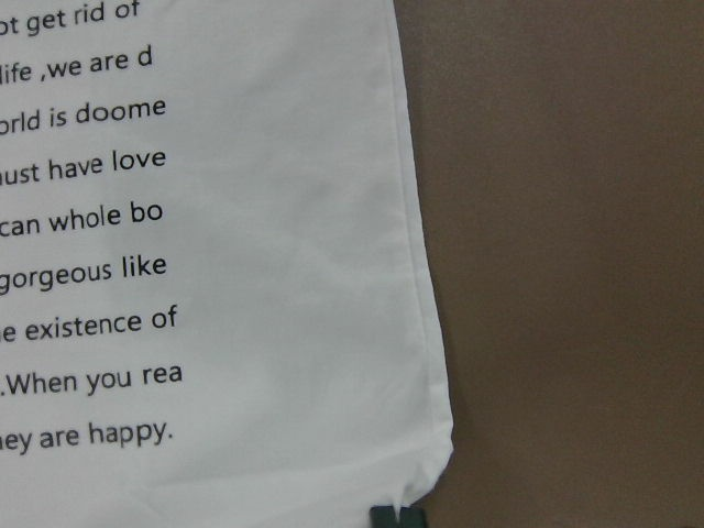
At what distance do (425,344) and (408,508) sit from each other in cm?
6.2

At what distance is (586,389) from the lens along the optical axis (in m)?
0.196

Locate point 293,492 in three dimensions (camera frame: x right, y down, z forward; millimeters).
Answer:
(-24, 90, 199)

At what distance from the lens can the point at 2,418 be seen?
8.19 inches

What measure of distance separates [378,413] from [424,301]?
4.7cm

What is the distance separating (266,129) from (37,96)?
10.1cm

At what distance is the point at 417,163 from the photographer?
20.6cm

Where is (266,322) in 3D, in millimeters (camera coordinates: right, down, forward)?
(-35, 24, 204)

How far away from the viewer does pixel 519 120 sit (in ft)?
0.668

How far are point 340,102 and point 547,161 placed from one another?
8.6 centimetres

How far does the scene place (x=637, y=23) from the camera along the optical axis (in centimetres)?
20.2

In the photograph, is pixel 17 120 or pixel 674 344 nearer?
pixel 674 344

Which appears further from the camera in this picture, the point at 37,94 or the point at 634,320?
the point at 37,94

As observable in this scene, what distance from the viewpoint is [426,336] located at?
20.0 cm

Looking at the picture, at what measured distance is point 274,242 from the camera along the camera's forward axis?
0.206 m

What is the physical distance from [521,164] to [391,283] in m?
0.070

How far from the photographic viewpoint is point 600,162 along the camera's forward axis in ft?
0.657

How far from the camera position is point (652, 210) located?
0.198m

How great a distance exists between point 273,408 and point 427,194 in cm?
10.5

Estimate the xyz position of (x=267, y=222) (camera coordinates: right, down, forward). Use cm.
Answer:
(-3.5, -1.6, 20.7)

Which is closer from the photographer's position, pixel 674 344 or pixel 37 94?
pixel 674 344
